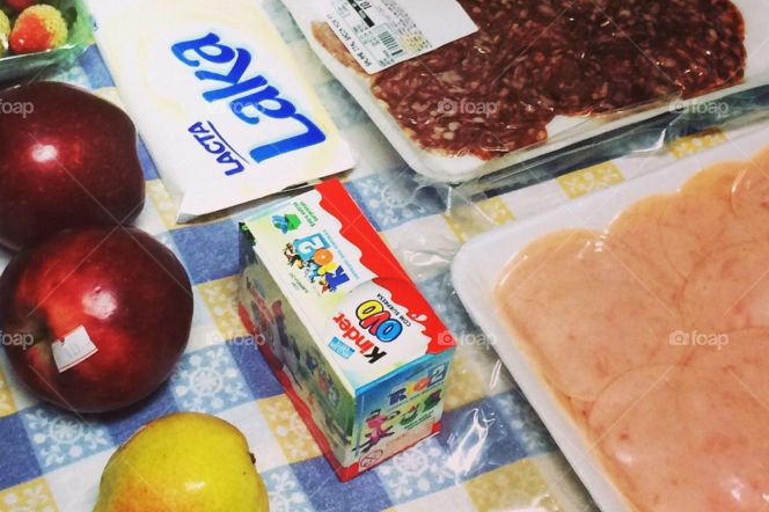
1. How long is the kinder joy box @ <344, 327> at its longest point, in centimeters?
A ruler laid along the kinder joy box @ <344, 327> would read about 12.2 cm.
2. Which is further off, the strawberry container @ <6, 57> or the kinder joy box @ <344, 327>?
Comparing the kinder joy box @ <344, 327> and the strawberry container @ <6, 57>, the more distant object is the strawberry container.
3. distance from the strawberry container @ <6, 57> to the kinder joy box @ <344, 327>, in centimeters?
Straight-line distance, the strawberry container @ <6, 57> to the kinder joy box @ <344, 327>: 24.1 cm.
